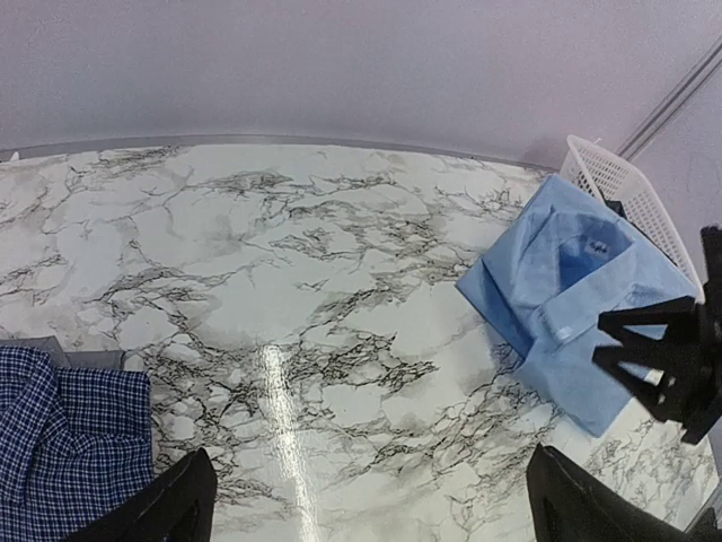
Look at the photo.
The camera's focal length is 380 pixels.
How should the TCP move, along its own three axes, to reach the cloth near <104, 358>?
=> left by 22.8 centimetres, down by 8.7 centimetres and forward by 15.3 centimetres
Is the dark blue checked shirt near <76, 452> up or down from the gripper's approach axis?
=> down
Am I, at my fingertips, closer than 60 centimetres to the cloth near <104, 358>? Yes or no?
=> yes
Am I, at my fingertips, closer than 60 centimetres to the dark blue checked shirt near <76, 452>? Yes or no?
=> yes
